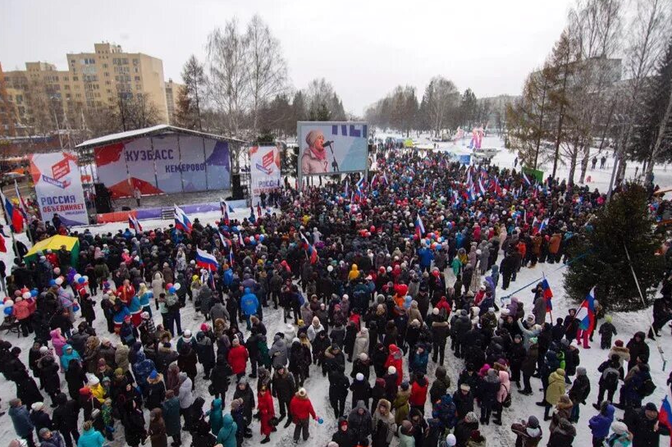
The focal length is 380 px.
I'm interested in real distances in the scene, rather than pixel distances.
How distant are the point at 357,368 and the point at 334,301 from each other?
7.58 feet

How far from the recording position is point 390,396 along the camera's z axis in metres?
6.74

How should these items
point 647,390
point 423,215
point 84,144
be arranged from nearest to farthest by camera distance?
1. point 647,390
2. point 423,215
3. point 84,144

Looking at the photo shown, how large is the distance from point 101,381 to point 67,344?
52.3 inches

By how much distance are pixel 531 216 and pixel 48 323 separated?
16.7 meters

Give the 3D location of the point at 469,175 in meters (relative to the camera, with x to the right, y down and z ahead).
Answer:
(7.37, -2.63, 20.99)

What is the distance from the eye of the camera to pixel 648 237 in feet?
30.4

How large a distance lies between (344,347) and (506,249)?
7.21 m

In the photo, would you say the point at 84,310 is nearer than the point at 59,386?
No

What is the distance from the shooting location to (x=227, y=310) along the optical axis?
9.69 meters

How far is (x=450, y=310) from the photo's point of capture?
9123mm

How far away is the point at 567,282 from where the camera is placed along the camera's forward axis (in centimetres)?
1050

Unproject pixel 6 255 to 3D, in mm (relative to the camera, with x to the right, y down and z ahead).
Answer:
(-13486, 1307, 15686)

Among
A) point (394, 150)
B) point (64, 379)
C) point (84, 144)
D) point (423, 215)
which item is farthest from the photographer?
point (394, 150)

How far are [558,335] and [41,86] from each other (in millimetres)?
84702

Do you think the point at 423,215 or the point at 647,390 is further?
the point at 423,215

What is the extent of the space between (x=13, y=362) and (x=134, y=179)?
20240 millimetres

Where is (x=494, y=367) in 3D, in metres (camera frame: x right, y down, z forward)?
(2.78, 2.52, 6.73)

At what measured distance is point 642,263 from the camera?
918 cm

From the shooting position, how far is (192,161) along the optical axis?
84.7 feet

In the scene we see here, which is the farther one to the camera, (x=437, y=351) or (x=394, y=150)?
(x=394, y=150)

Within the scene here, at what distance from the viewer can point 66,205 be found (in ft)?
57.6

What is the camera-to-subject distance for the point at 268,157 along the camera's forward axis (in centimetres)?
2129
